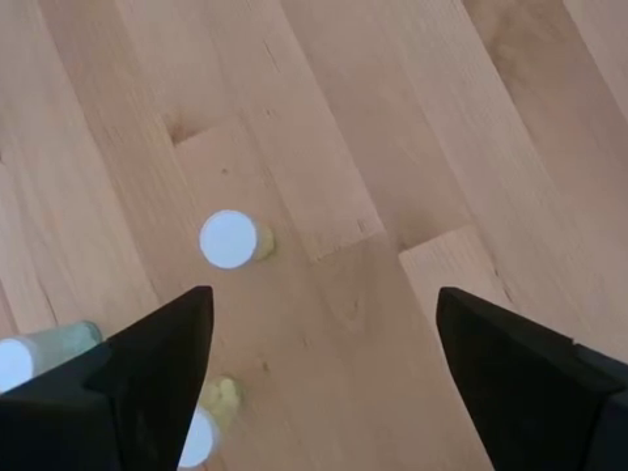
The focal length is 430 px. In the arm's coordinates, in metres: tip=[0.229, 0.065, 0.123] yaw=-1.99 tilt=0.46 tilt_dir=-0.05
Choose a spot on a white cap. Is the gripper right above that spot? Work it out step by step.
White cap: pixel (230, 229)
Going straight down, the gripper lands at: (351, 281)
Error right in the picture ~ -0.051 m
Error up in the picture ~ 0.026 m
Picture right, in the arm's axes = (cos(yaw), sin(yaw)) = (cos(-1.99), sin(-1.99)) = (-0.407, -0.913)
Picture up, in the arm's axes = (-sin(yaw), cos(yaw)) = (0.913, -0.407)
Move = error right * picture right + error up * picture up = -0.051 * (-0.407, -0.913) + 0.026 * (0.913, -0.407) = (0.044, 0.036) m
New position = tip + move = (0.229, 0.065) + (0.044, 0.036) = (0.273, 0.101) m
Distance to move = sqrt(0.044**2 + 0.036**2) = 0.057 m
Lined up (within 0.02 m)? 0.057 >= 0.02, so no
